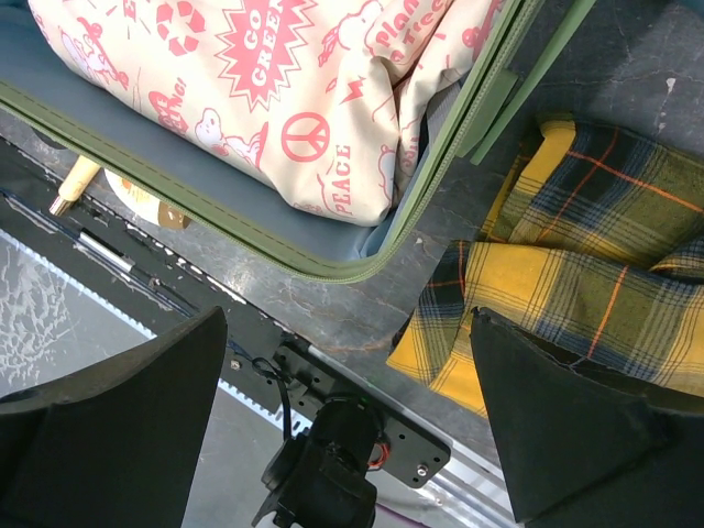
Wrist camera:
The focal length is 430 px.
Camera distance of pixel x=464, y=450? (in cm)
approx. 41.5 centimetres

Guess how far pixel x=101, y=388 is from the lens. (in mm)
approx. 79 millimetres

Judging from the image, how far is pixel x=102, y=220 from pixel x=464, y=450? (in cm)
approx. 43.8 centimetres

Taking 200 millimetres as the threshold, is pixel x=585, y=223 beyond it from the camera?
yes

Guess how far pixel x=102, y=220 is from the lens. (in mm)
approx. 449 millimetres

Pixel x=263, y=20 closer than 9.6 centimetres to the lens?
no

